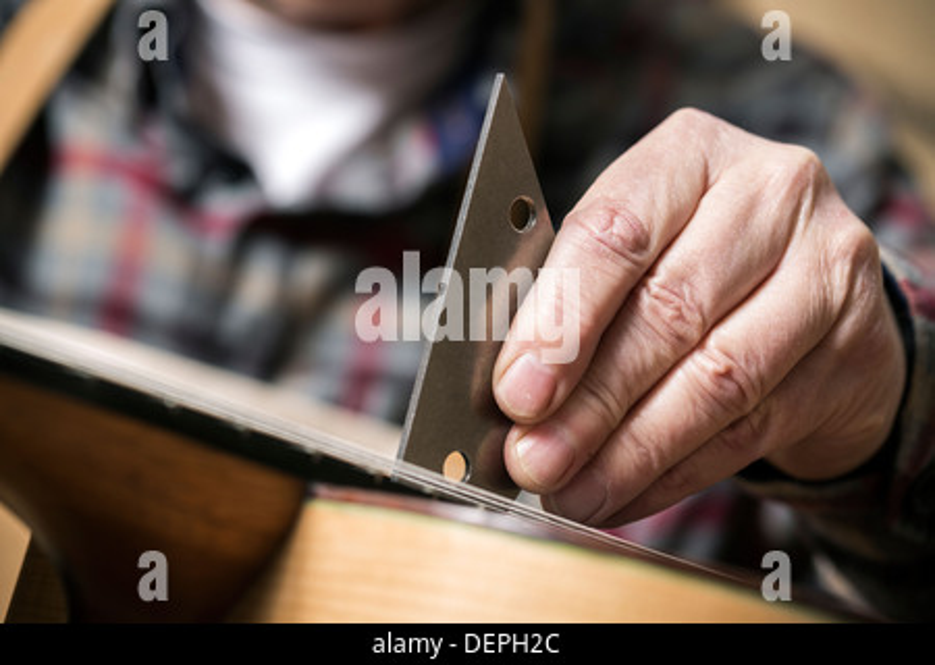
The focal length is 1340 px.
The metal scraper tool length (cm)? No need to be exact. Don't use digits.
twelve centimetres
